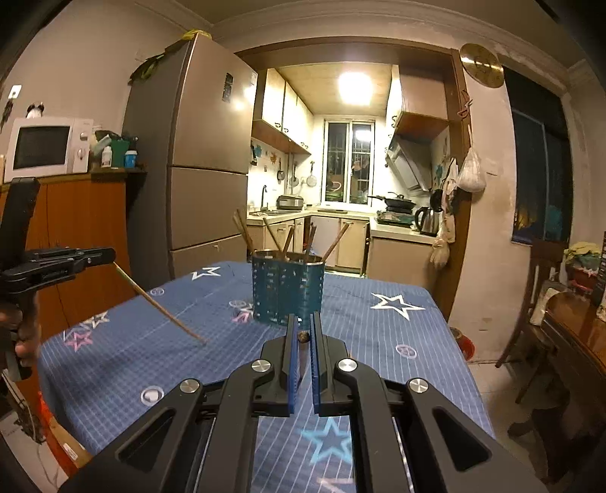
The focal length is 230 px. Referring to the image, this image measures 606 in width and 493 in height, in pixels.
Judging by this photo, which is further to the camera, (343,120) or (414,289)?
(343,120)

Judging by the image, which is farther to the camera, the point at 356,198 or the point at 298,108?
the point at 356,198

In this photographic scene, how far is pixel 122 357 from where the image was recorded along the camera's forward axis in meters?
0.287

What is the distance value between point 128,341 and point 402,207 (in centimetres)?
220.9

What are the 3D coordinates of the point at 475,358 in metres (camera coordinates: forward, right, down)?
(1.240, 1.269, 0.738)

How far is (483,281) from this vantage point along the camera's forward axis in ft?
3.706

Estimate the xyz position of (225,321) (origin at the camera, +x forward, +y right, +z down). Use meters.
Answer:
(0.463, -0.162, 0.133)

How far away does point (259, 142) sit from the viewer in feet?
8.383

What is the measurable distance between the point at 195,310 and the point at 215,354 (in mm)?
175

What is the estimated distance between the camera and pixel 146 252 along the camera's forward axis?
3.117 ft

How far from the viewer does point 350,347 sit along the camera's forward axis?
1.303 feet

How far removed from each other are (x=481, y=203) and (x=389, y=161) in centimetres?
214.0

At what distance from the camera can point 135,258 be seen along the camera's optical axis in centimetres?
100.2

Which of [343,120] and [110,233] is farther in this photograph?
[343,120]

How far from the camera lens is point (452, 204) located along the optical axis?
118.9cm

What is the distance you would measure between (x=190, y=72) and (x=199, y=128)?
0.287m

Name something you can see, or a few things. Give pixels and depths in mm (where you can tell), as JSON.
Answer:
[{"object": "blue perforated utensil holder", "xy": [288, 292], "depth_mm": 435}, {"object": "microwave", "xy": [46, 150]}, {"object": "tall fridge", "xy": [205, 171], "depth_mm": 962}, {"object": "wooden chair", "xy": [538, 288]}, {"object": "orange cabinet", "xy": [83, 228]}]

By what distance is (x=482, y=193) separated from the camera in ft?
3.362
